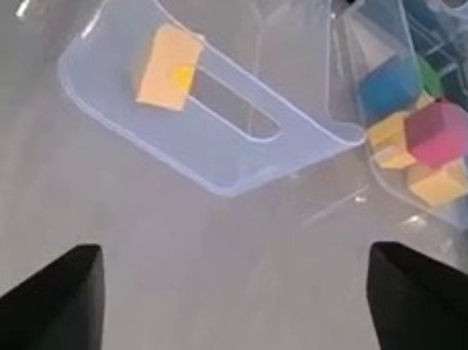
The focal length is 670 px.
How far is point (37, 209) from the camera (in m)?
0.290
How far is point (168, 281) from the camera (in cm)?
31.6
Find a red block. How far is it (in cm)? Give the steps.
Location: (440, 127)
Endpoints: (427, 105), (449, 160)
Span in the image = √((449 - 427)² + (160 - 105)²) = 59 px
Actual span ≈ 3.9 cm
Depth = focal length × actual span / span in the image = 670 × 3.9 / 59 = 44.3 cm
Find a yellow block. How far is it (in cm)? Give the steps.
Location: (166, 72)
Endpoints: (139, 58), (192, 74)
Span in the image = √((192 - 139)² + (74 - 58)²) = 55 px
Actual span ≈ 2.5 cm
Depth = focal length × actual span / span in the image = 670 × 2.5 / 55 = 30.5 cm
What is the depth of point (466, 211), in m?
0.487
